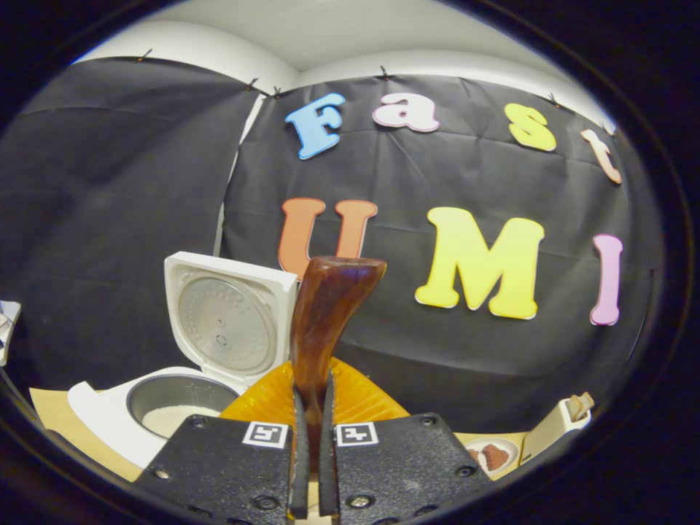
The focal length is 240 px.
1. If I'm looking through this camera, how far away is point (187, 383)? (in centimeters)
30.5 cm
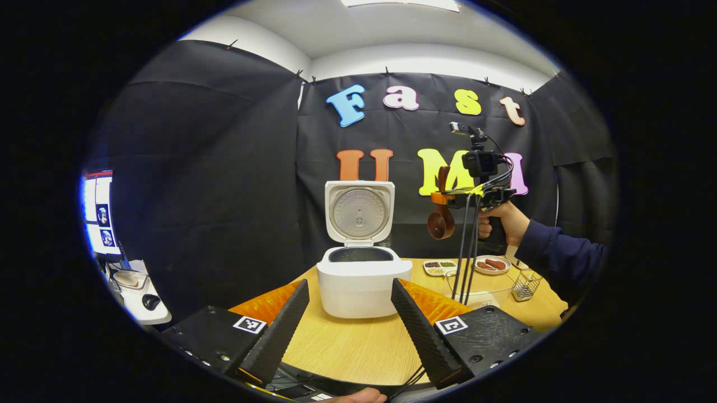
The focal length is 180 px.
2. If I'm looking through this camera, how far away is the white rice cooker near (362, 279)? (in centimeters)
34.3 cm
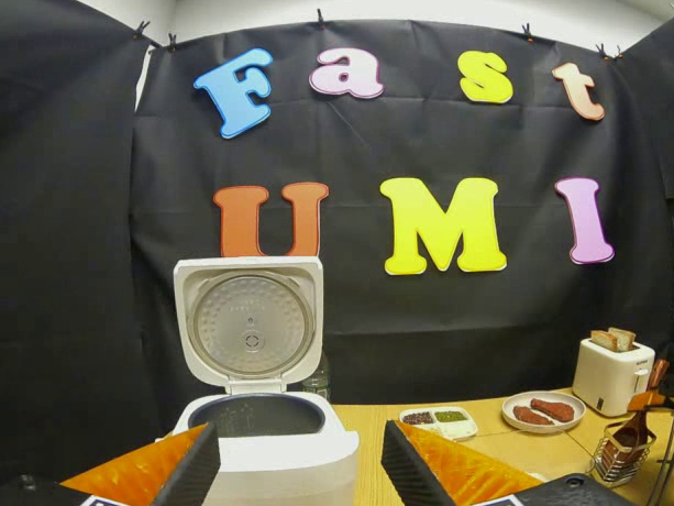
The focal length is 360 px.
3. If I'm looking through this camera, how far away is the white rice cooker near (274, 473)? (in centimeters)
26.9 cm
